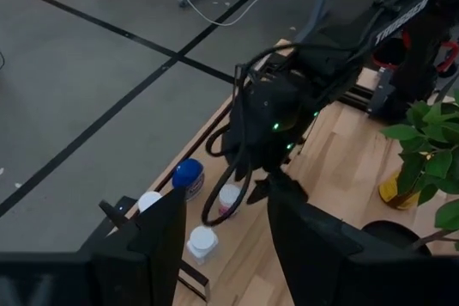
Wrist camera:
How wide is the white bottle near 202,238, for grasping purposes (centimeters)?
approx. 4.1 cm
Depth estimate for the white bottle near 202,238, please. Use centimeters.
approx. 44.6 cm
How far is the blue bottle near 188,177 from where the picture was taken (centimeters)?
approx. 50.8 cm
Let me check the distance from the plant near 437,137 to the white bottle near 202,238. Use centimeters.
approx. 32.9 cm
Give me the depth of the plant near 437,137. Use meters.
approx. 0.266 m
